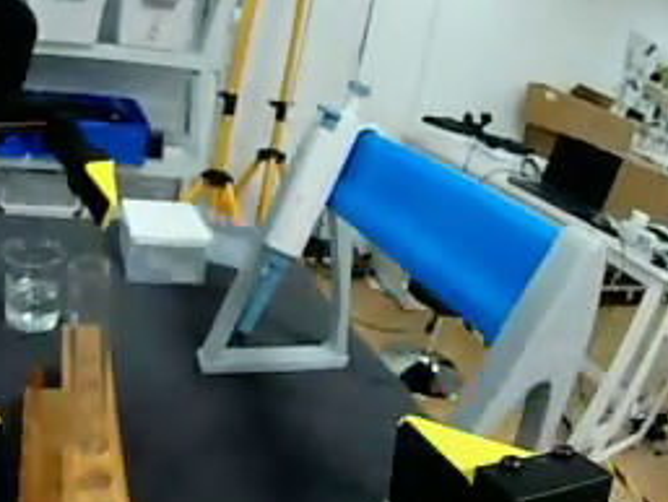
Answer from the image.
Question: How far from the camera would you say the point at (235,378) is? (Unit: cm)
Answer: 53.3

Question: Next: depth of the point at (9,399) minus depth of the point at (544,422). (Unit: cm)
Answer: 10.0

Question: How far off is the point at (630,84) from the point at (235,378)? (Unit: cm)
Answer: 440.7

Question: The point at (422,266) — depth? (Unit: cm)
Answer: 33.7

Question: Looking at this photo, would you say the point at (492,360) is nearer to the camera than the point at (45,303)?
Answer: Yes

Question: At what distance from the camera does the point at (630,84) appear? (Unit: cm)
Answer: 383.6

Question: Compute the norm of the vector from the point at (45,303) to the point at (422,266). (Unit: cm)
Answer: 38.0

